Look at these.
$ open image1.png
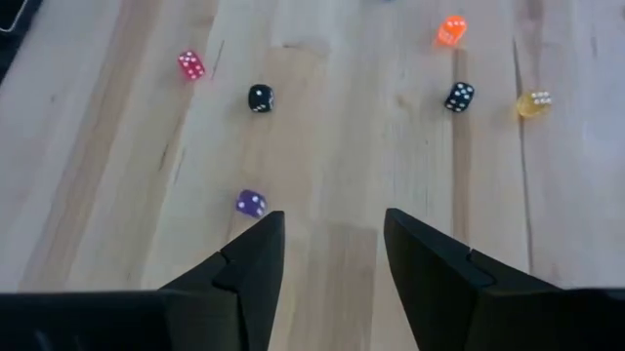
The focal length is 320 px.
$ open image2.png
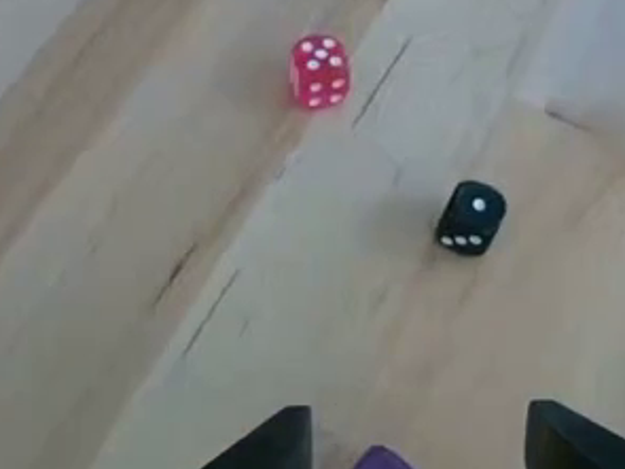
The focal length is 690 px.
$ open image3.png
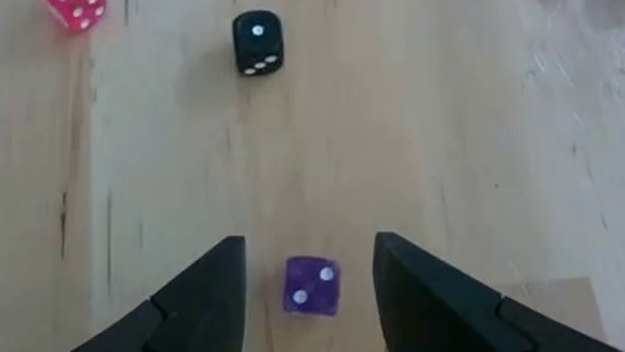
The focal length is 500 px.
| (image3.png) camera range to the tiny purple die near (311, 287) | 4.7 inches |
